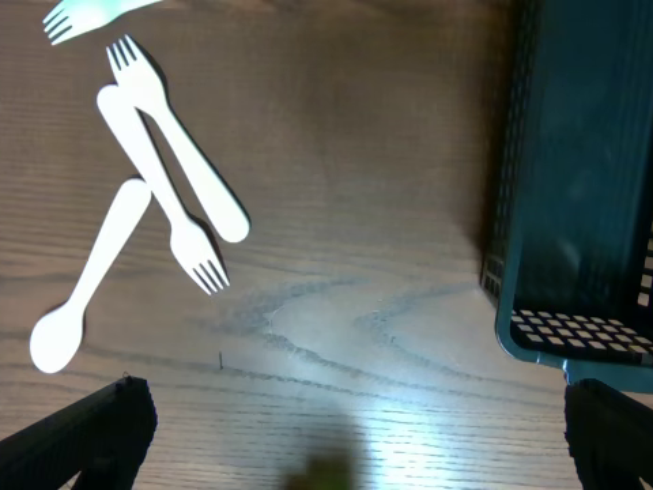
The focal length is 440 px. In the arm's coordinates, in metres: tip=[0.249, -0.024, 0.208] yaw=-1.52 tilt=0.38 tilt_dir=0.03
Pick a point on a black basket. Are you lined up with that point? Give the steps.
Black basket: at (646, 101)
Going straight down, the gripper lands at: (349, 269)
Error right in the image ≈ 0.202 m
Error up in the image ≈ 0.119 m
Image right, in the arm's axes = (cos(yaw), sin(yaw)) = (cos(-1.52), sin(-1.52)) = (0.051, -0.999)
Image up, in the arm's axes = (-sin(yaw), cos(yaw)) = (0.999, 0.051)
Move = error right × image right + error up × image up = 0.202 × (0.051, -0.999) + 0.119 × (0.999, 0.051) = (0.129, -0.196) m
New position = tip + move = (0.249, -0.024) + (0.129, -0.196) = (0.378, -0.220) m
Length of the move = √(0.129² + (-0.196)²) = 0.235 m
Lined up (within 0.02 m)? 0.235 ≥ 0.02, so no
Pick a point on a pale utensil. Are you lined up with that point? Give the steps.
Pale utensil: at (57, 332)
Going straight down, the gripper lands at: (349, 269)
Error right in the image ≈ -0.215 m
Error up in the image ≈ -0.050 m
Image right, in the arm's axes = (cos(yaw), sin(yaw)) = (cos(-1.52), sin(-1.52)) = (0.051, -0.999)
Image up, in the arm's axes = (-sin(yaw), cos(yaw)) = (0.999, 0.051)
Move = error right × image right + error up × image up = -0.215 × (0.051, -0.999) + (-0.050) × (0.999, 0.051) = (-0.061, 0.212) m
New position = tip + move = (0.249, -0.024) + (-0.061, 0.212) = (0.188, 0.188) m
Length of the move = √((-0.061)² + 0.212²) = 0.221 m
Lined up (within 0.02 m)? 0.221 ≥ 0.02, so no
